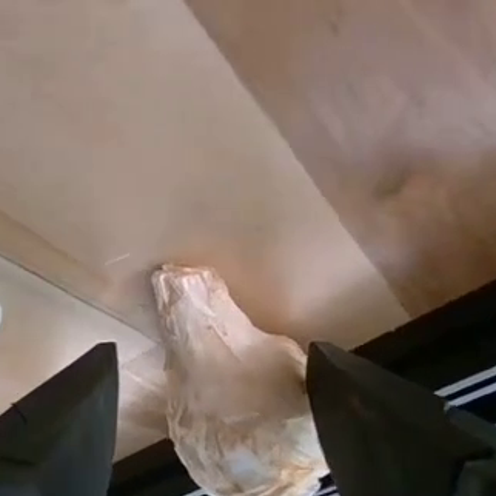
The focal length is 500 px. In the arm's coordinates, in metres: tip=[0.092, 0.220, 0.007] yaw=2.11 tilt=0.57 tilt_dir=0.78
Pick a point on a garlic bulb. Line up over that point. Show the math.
Garlic bulb: pixel (224, 396)
Going straight down, the gripper lands at: (227, 364)
Offset right in the image: about -0.001 m
Offset up in the image: about -0.004 m
Image right, in the arm's axes = (cos(yaw), sin(yaw)) = (cos(2.11), sin(2.11)) = (-0.513, 0.858)
Image up, in the arm's axes = (-sin(yaw), cos(yaw)) = (-0.858, -0.513)
Move = offset right * image right + offset up * image up = -0.001 * (-0.513, 0.858) + (-0.004) * (-0.858, -0.513) = (0.004, 0.001) m
Goal = tip + move = (0.092, 0.220) + (0.004, 0.001) = (0.096, 0.221) m
Length of the move = sqrt(0.004^2 + 0.001^2) = 0.004 m
Lined up already (within 0.02 m)? 0.004 < 0.02, so yes
